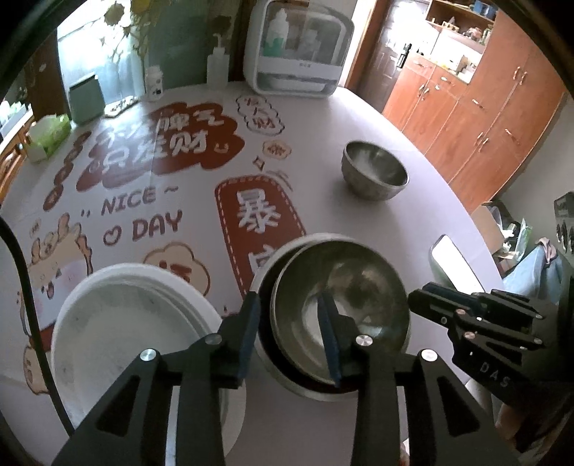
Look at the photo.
- depth from camera for the plates at (x=118, y=322)
In centimeters, please.
- Roughly 15.8 cm.
- depth of pixel (x=269, y=219) relative to pixel (x=205, y=299), how much more
In centimeters, please.
- Roughly 8.4 cm.
- how far away is pixel (x=344, y=202) from the camera in this shot
In centimeters, please.
- Roughly 31.4 cm.
- If I drew a straight line from pixel (x=295, y=143) to the plates at (x=118, y=322), how long would it be? In centimeters, please.
- Roughly 38.4 cm.
- Say which is more distant from the camera: pixel (x=182, y=207) or pixel (x=428, y=129).
- Pixel (x=428, y=129).
- Depth estimate for pixel (x=395, y=239), please. In centimeters, please.
- Roughly 29.5 cm.
